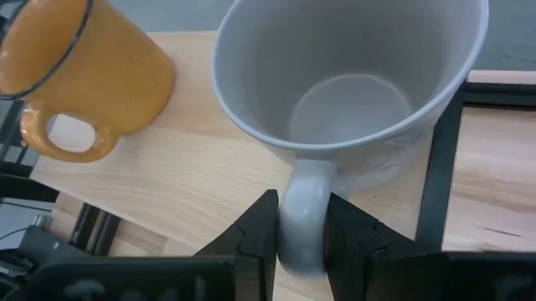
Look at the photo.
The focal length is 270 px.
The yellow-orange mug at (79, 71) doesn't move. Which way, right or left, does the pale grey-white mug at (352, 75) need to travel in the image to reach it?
Left

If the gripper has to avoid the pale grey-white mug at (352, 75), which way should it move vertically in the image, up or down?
Down

